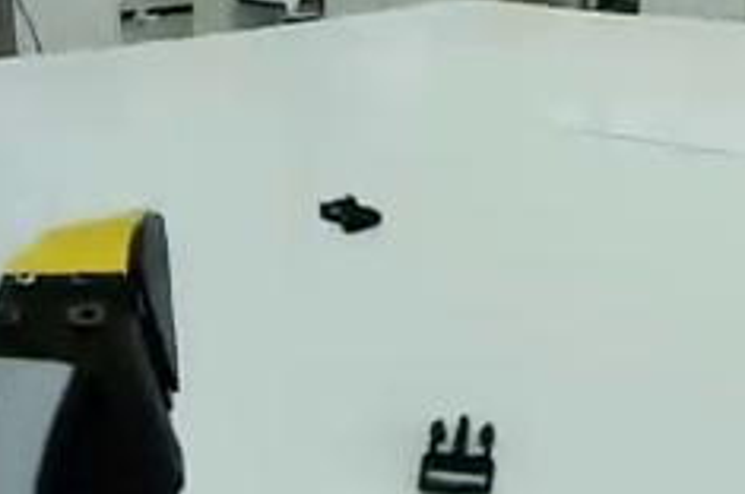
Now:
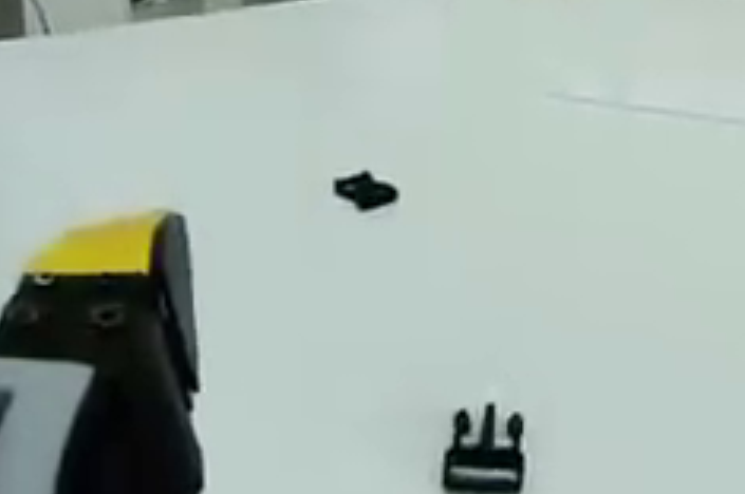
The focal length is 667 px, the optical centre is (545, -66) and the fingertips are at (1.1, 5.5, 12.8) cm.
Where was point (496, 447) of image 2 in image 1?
[468, 454]
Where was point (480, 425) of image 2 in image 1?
[454, 434]
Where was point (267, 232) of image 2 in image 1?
[254, 254]
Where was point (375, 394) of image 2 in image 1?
[353, 412]
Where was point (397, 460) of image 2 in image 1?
[374, 471]
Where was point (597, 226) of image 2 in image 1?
[575, 251]
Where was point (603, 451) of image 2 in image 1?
[577, 461]
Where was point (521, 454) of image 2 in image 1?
[492, 461]
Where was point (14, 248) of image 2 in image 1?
out of view
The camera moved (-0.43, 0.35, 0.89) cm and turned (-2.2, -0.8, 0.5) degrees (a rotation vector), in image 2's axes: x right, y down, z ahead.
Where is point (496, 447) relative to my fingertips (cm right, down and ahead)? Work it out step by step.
Match in image 1: (468, 454)
Lens distortion: too large to triangulate
Estimated depth ≈ 13.7 cm
Right of the camera ≈ -1.3 cm
Down from the camera ≈ 13.6 cm
Offset = (right, down, depth) - fingertips = (-1.3, 13.6, 13.7) - (1.1, 5.5, 12.8) = (-2.4, 8.1, 0.9) cm
Is that point where the fingertips would close? no
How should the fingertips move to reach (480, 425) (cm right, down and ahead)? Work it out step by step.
Match in image 1: (454, 434)
Lens distortion: too large to triangulate
Estimated depth ≈ 15.2 cm
Right of the camera ≈ -1.9 cm
Down from the camera ≈ 14.1 cm
Offset = (right, down, depth) - fingertips = (-1.9, 14.1, 15.2) - (1.1, 5.5, 12.8) = (-3.0, 8.6, 2.4) cm
Is that point where the fingertips would close? no
